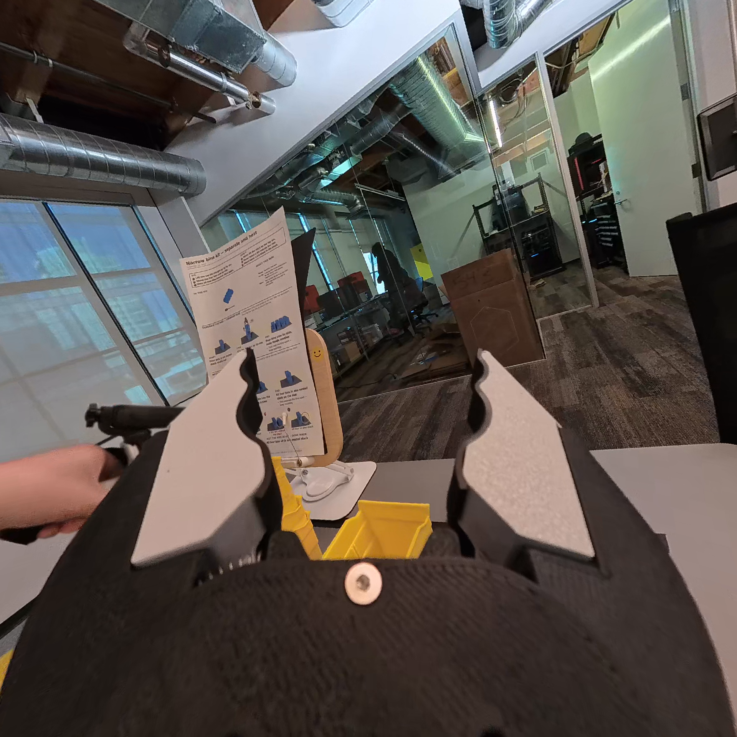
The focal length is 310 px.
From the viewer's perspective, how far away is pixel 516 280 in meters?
2.42

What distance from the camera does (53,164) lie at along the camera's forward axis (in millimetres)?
2138

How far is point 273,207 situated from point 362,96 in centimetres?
290.1

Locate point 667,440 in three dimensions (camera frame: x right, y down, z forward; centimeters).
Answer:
(128.7, 31.0, 133.2)

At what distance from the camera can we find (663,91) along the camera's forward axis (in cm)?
272.1

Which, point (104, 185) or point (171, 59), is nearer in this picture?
point (171, 59)

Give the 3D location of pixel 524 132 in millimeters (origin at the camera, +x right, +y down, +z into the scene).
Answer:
(1764, -2677, 3504)

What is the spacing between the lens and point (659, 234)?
3.22 m

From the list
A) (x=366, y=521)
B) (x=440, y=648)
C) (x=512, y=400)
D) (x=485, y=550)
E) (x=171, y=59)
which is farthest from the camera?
(x=171, y=59)

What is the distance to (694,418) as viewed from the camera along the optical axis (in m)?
1.38

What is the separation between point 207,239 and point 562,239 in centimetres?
483.5

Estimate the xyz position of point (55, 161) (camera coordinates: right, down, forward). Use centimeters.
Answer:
(-216.5, -143.5, 213.8)

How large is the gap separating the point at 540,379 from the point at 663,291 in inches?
73.47

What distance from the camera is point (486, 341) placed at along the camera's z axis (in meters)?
2.69

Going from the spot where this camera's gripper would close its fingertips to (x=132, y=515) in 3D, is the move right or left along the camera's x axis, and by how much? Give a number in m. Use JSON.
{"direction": "left", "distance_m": 0.047}

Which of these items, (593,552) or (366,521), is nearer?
(593,552)

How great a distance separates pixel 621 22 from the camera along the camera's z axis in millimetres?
2831

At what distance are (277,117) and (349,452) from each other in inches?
112.00

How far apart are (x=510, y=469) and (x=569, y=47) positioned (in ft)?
19.48

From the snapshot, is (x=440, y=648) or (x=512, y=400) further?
(x=512, y=400)

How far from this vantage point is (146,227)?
3.24 meters

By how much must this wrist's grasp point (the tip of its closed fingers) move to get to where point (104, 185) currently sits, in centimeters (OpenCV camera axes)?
(-255.1, -175.7, 283.3)

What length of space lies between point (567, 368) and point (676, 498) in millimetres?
2193

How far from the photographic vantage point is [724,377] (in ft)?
1.60

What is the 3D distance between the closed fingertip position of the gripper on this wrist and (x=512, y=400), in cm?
7.7

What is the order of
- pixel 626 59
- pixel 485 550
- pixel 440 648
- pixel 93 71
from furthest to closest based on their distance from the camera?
pixel 626 59 > pixel 93 71 > pixel 485 550 > pixel 440 648

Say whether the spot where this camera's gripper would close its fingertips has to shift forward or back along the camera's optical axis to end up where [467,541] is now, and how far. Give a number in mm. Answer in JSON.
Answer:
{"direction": "forward", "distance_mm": 230}
